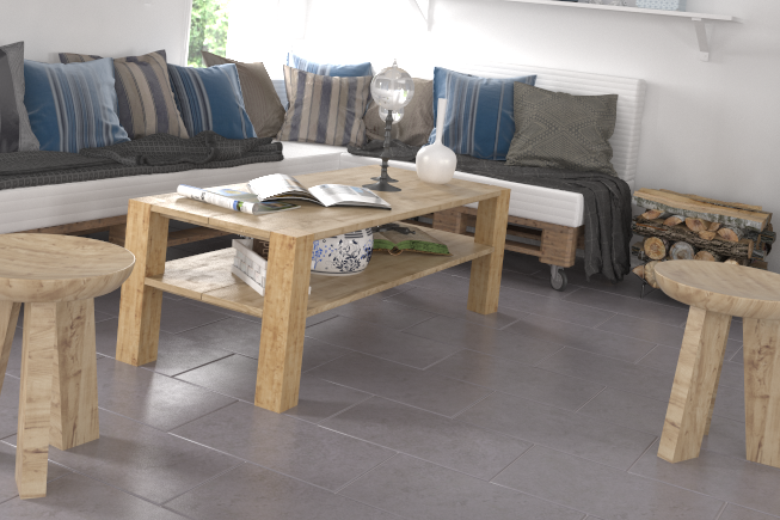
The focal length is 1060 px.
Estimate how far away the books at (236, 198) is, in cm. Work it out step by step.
Edges: (180, 185), (290, 209)
True span ≈ 34.2 cm
Span in the image = sqrt((290 - 180)^2 + (209 - 185)^2) = 113 px
Distance from the camera = focal length * true span / span in the image = 1060 * 34.2 / 113 = 320.8 cm
